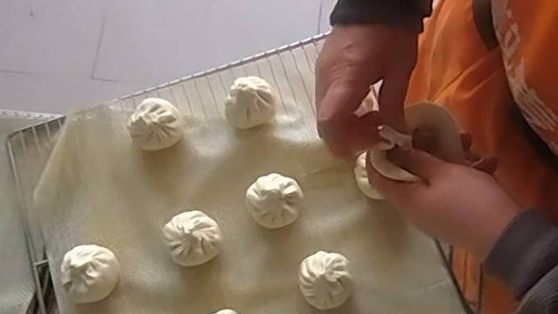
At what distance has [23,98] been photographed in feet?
5.12

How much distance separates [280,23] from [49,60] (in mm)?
709

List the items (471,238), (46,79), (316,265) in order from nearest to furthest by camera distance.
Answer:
(471,238), (316,265), (46,79)

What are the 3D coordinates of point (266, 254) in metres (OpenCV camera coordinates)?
(-0.012, 0.097, 0.544)

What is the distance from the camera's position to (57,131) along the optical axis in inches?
23.50

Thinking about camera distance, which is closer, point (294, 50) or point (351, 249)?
point (351, 249)

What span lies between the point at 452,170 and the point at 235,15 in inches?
56.80

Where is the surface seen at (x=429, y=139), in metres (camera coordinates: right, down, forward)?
(0.122, -0.014, 0.436)

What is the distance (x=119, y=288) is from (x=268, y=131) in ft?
0.72

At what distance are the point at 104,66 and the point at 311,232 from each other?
119.9 centimetres

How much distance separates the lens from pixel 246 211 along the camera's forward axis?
555mm

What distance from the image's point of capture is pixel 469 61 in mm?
475

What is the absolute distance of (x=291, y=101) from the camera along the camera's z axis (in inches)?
23.49

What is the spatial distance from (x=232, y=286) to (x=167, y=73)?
1.24 m

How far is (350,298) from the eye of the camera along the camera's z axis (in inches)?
20.71

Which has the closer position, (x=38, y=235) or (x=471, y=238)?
(x=471, y=238)

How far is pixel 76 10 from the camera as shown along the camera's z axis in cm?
154.6

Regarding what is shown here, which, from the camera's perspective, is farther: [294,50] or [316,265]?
[294,50]

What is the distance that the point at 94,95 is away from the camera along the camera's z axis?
160.4cm

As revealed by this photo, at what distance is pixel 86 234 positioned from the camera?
1.846 ft

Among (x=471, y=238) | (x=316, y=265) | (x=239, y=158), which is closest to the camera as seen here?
(x=471, y=238)

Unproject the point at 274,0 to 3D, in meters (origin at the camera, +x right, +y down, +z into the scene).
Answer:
(-0.014, -0.505, 1.755)

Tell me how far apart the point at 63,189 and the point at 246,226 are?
0.20 metres
